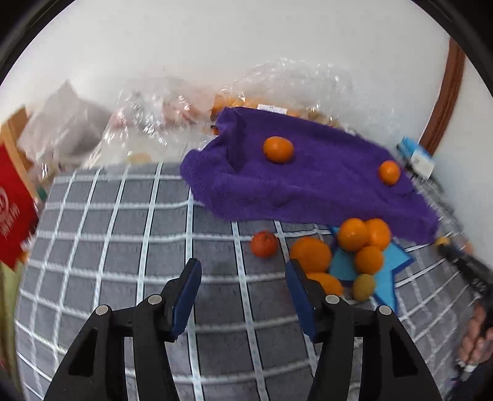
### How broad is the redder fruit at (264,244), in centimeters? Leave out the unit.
2.4

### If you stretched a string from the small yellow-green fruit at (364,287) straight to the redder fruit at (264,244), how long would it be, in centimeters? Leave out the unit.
9.9

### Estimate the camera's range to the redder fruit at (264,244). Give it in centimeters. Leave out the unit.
15.3

